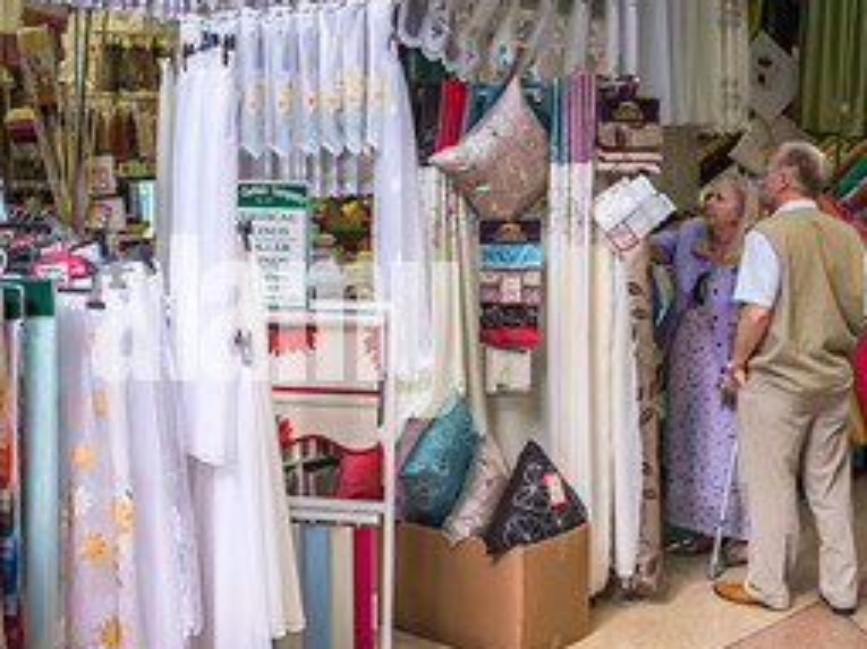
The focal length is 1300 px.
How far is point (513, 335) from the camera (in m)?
4.74
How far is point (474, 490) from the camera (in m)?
4.32
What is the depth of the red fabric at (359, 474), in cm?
404.3
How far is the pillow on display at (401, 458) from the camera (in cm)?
458.6
